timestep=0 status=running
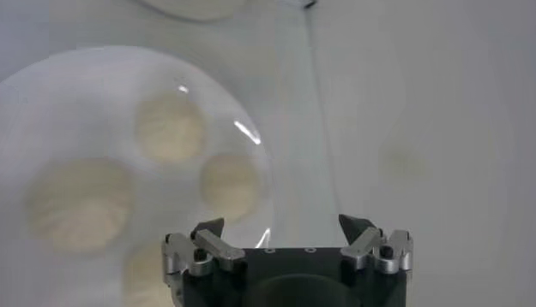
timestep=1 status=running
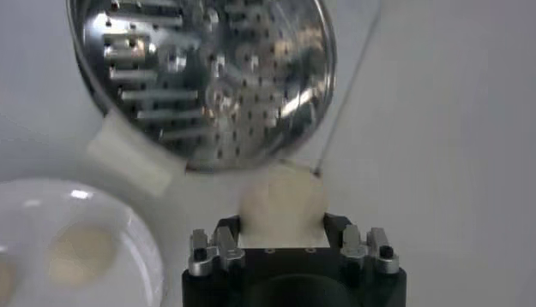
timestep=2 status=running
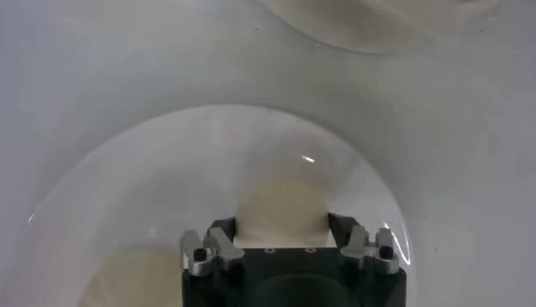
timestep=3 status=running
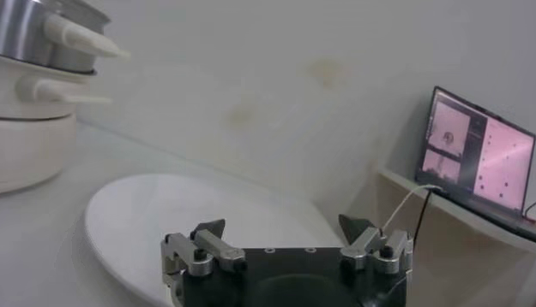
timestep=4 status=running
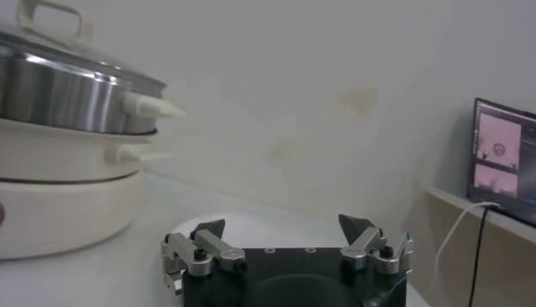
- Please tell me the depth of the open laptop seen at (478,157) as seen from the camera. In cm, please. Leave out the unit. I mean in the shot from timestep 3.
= 73.9
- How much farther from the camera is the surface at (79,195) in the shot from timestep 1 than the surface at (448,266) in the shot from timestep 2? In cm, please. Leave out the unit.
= 11.1
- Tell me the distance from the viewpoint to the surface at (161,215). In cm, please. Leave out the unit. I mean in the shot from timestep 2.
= 21.7
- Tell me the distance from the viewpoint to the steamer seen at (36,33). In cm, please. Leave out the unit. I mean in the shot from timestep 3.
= 26.2
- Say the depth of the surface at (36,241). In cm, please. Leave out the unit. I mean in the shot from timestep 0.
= 23.7
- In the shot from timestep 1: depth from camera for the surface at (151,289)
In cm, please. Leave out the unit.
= 42.5
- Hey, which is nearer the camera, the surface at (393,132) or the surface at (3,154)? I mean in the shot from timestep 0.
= surface at (3,154)
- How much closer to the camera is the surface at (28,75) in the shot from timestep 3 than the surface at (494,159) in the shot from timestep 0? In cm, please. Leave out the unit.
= 10.9
